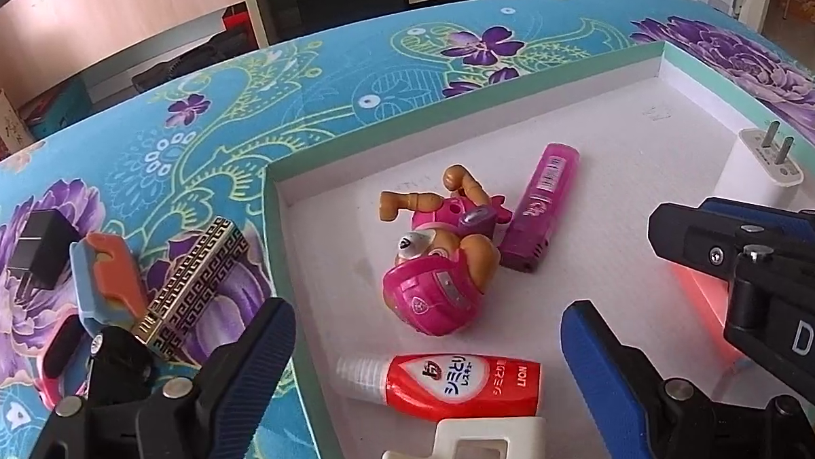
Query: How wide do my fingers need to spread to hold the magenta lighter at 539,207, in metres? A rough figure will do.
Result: My estimate is 0.02 m.
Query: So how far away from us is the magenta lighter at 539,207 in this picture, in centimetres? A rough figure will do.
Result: Estimated at 19 cm.
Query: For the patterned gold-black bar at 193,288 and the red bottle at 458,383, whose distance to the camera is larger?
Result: Probably the patterned gold-black bar.
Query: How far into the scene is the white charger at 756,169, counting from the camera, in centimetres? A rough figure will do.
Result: It's roughly 15 cm from the lens.
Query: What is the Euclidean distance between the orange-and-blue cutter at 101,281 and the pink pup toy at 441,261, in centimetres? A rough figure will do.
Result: It comes to 17 cm.
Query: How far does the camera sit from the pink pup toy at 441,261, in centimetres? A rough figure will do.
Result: Depth: 14 cm.
